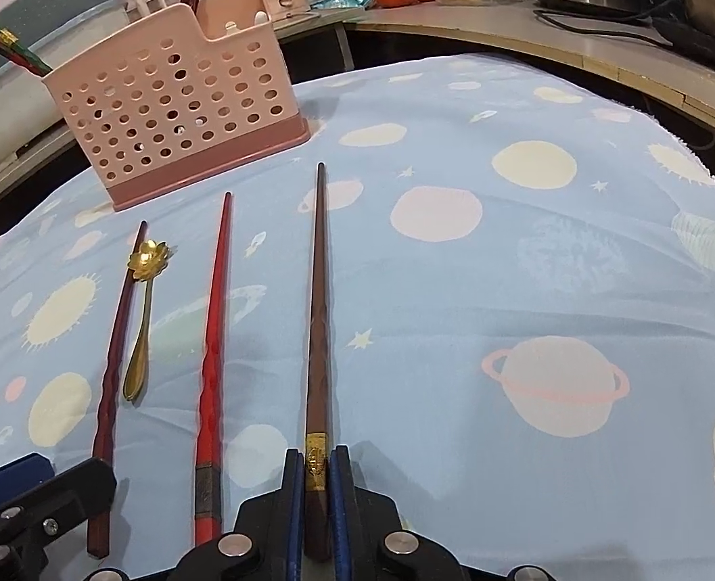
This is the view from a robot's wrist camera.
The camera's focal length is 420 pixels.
point (x=160, y=37) depth from viewpoint: 24.0 cm
point (x=463, y=18) distance to camera: 53.2 cm
point (x=394, y=290) depth: 17.5 cm
distance from camera to point (x=417, y=208): 21.6 cm
camera depth of point (x=189, y=536): 11.0 cm
